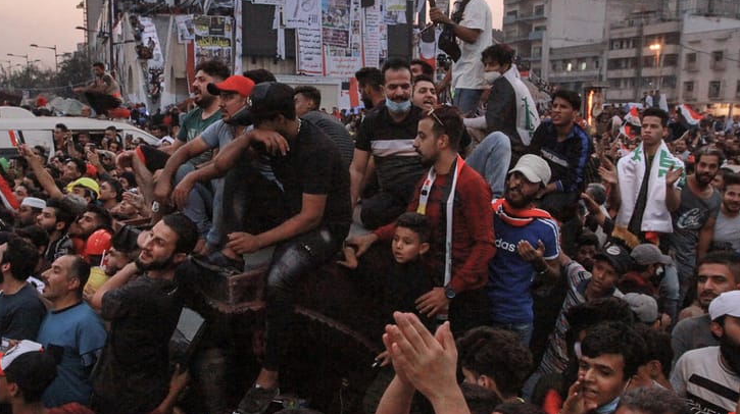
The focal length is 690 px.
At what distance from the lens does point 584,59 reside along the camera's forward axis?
65649mm

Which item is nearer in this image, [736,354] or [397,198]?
[736,354]

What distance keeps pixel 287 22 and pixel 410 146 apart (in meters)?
39.6

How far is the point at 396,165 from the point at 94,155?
29.2ft

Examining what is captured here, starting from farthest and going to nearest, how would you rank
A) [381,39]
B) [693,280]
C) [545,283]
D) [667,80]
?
[667,80] → [381,39] → [693,280] → [545,283]

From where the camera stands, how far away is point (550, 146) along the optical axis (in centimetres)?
648

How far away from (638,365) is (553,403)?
0.51m

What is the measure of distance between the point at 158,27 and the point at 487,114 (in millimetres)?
39101

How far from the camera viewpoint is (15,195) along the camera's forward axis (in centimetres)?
940

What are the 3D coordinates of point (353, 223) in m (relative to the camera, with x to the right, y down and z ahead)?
(-0.14, 0.14, 5.73)

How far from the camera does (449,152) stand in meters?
4.53

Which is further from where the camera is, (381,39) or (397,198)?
(381,39)

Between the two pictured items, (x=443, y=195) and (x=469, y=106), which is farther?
(x=469, y=106)

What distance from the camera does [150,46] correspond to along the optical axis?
134ft

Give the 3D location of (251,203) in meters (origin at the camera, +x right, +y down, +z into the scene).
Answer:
(-0.78, -0.02, 4.51)

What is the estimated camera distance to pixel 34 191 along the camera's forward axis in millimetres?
9651

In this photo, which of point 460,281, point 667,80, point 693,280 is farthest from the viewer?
point 667,80

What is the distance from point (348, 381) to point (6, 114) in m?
16.5

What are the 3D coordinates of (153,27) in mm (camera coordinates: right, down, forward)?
(-12968, -10726, 41438)

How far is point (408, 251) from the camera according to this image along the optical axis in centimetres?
434

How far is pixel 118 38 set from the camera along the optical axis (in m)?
48.3

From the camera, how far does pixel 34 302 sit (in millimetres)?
4652

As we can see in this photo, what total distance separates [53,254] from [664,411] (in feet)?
18.7
